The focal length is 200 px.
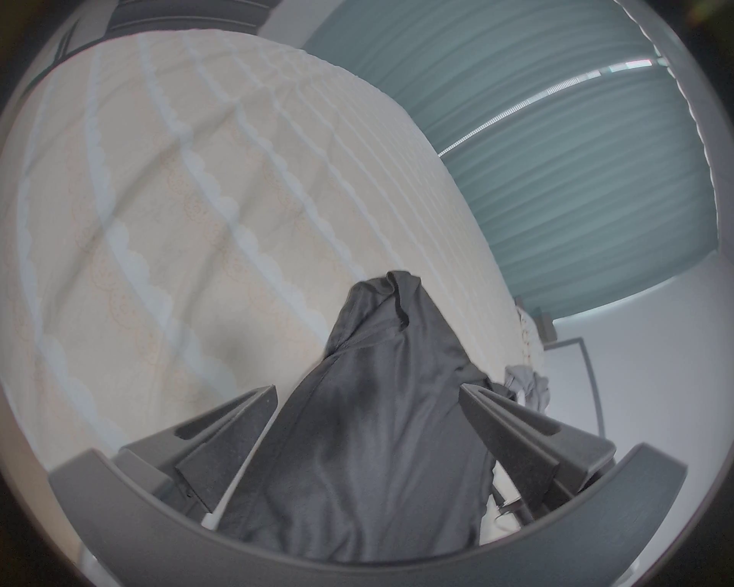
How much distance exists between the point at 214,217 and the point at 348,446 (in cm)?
19.4

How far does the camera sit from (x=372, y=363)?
6.50 inches

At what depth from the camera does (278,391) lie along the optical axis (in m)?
0.115

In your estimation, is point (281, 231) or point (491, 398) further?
point (281, 231)

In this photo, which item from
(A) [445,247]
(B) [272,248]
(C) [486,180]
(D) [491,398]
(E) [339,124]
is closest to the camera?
(D) [491,398]

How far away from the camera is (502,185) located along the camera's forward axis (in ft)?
3.605

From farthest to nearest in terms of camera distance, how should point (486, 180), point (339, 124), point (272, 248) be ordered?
point (486, 180)
point (339, 124)
point (272, 248)

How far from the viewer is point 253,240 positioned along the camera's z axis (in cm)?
13.2

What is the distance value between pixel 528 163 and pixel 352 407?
5.367ft

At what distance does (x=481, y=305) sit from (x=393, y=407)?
1.474ft

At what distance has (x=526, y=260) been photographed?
1270 millimetres

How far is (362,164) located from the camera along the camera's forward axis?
0.922ft

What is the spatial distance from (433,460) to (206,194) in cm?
35.1

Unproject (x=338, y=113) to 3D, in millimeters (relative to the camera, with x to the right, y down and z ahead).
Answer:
(-52, -338, 289)

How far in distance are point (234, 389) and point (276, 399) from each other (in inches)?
1.21

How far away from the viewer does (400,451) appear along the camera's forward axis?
160 mm

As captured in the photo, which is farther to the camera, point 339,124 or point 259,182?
point 339,124

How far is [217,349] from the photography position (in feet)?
0.319

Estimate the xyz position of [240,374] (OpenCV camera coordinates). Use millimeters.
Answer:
(-76, 49, 102)

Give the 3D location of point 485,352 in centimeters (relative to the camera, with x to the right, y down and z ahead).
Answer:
(28.9, 14.4, 42.5)

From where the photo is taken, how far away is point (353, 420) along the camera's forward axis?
13.5 centimetres

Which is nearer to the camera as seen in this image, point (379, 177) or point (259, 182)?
point (259, 182)

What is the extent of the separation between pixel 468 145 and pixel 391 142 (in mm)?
1096
